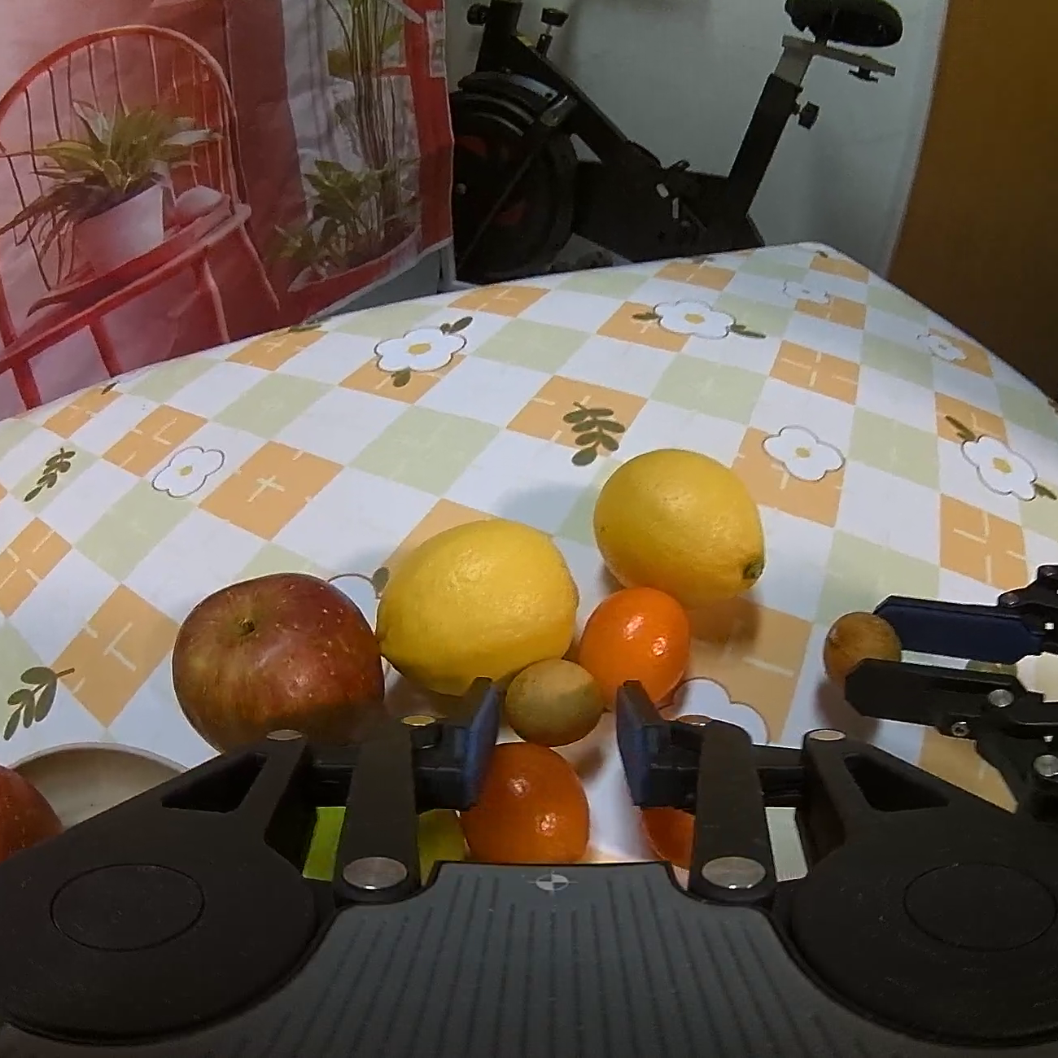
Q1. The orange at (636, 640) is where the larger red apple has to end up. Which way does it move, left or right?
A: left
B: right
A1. B

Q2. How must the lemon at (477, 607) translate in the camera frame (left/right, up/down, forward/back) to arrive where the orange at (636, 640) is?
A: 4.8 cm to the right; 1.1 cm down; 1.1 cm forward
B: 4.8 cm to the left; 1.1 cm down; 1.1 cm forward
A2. A

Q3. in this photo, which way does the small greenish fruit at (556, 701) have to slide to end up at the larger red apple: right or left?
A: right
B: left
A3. B

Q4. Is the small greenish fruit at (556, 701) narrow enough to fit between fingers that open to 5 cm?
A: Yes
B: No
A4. A

